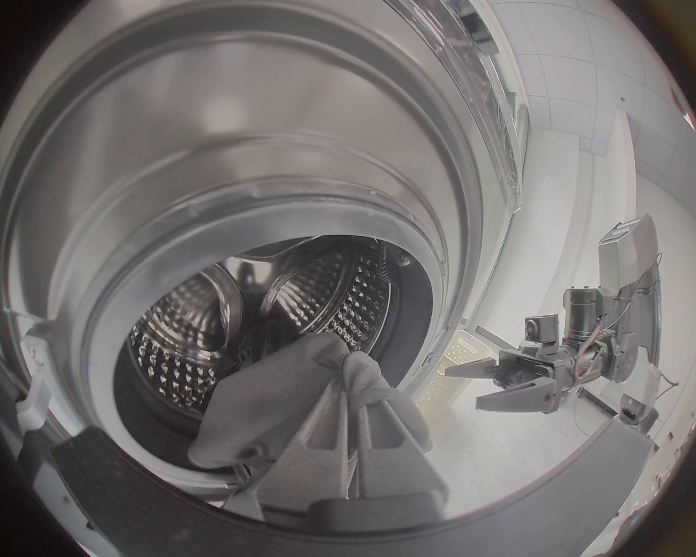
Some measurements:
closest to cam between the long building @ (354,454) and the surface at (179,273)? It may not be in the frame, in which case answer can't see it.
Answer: can't see it
how far is it the surface at (492,242) to the surface at (407,372)
Answer: 0.209 m
Between the surface at (302,299) and the surface at (488,178), how far is it?
Answer: Best guess: 0.387 m.
Can the camera see the drum right now? (Y/N)
Answer: Y
